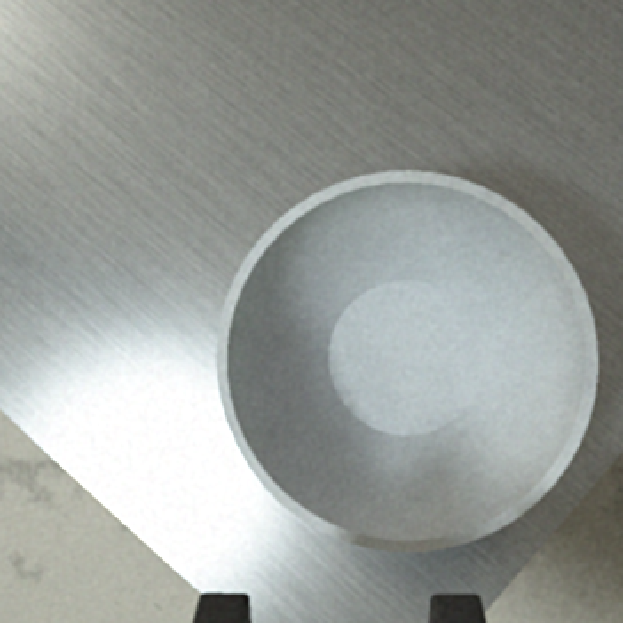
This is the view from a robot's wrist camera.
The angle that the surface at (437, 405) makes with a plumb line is 90°.
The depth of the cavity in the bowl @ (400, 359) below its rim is 4.0 centimeters.
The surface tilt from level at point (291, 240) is 76°.
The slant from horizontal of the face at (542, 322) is 62°.
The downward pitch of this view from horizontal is 80°.
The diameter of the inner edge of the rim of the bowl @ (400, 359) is 9.1 centimeters.
